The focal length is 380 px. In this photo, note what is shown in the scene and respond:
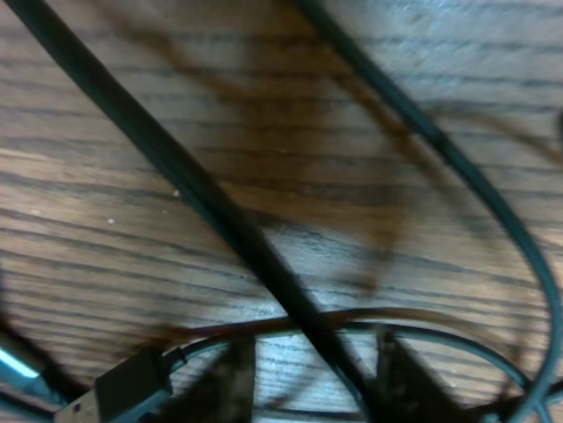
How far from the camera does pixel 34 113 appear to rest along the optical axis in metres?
0.095

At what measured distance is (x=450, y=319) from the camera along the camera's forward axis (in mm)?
106

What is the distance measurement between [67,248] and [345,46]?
89mm

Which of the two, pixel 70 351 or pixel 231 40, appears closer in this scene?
pixel 231 40

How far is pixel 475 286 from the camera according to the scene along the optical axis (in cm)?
10.2

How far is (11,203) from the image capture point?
0.104 m

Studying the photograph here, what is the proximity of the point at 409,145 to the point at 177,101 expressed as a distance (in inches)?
2.20

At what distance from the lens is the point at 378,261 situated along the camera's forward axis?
102 mm

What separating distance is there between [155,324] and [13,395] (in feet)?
0.181

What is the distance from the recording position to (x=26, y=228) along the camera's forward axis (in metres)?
0.107

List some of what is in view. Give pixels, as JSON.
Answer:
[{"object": "cord", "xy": [180, 176]}]

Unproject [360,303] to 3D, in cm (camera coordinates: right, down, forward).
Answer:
(2.3, 2.6, 10.7)

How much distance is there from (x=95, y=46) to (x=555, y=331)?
0.142 m

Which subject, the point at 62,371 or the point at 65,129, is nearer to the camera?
the point at 65,129

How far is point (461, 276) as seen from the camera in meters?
0.101

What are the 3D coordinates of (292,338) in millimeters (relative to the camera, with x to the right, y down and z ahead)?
(4, 38, 113)

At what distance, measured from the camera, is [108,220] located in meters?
0.104
